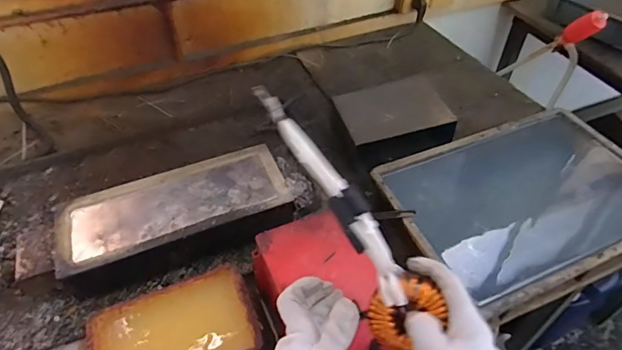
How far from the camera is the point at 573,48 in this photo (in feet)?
3.75

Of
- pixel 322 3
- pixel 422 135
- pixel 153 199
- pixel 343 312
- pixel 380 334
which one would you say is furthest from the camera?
pixel 322 3

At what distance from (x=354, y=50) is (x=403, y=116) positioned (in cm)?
38.6

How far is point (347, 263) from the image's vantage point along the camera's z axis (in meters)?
0.54

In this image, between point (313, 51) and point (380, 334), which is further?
point (313, 51)

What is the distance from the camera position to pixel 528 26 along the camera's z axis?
4.500ft

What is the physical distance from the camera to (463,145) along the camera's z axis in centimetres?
78.0

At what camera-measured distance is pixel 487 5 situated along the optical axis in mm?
1338

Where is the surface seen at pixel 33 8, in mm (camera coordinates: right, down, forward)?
(-556, -334, 855)

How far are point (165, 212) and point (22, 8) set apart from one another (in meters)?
0.56

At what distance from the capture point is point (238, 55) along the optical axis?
1091mm

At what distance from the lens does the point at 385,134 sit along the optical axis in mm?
790

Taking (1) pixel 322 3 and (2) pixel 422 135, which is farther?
(1) pixel 322 3

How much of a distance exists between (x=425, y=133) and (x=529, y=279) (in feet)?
1.09

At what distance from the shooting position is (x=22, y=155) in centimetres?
87.8

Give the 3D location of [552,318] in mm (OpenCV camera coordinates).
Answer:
(573, 341, 1022)

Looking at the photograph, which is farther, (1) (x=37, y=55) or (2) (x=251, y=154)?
(1) (x=37, y=55)

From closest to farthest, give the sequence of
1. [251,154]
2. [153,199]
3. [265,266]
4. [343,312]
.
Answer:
[343,312] → [265,266] → [153,199] → [251,154]

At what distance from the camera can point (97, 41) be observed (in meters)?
0.95

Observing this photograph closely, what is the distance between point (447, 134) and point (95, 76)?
0.81m

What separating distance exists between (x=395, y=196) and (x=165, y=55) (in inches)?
26.90

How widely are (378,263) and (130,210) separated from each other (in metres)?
0.41

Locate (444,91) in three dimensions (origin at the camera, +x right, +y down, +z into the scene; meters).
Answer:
(0.317, -0.197, 1.013)
